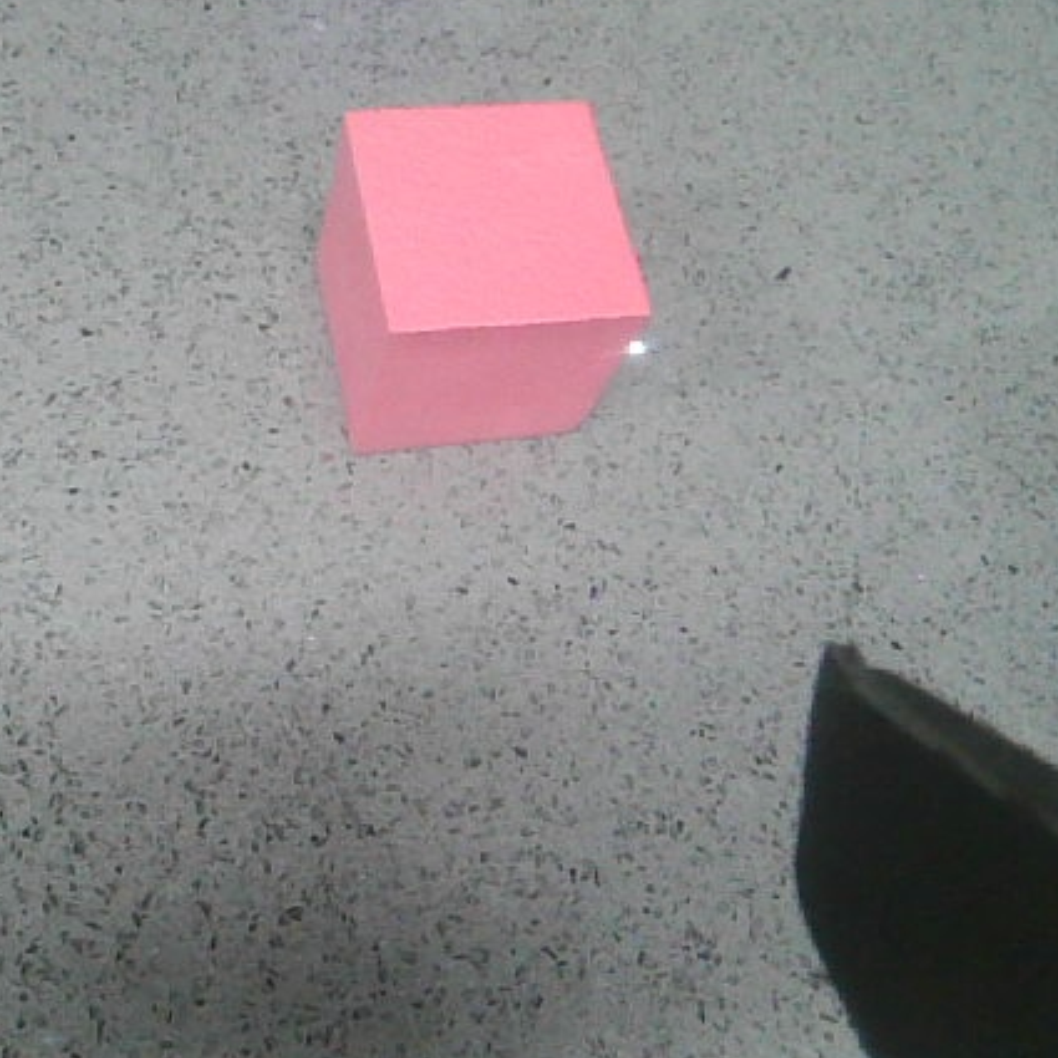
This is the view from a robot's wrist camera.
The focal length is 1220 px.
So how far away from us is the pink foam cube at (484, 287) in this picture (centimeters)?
Close to 26.1 cm.
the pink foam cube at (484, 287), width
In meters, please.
It's about 0.077 m across.
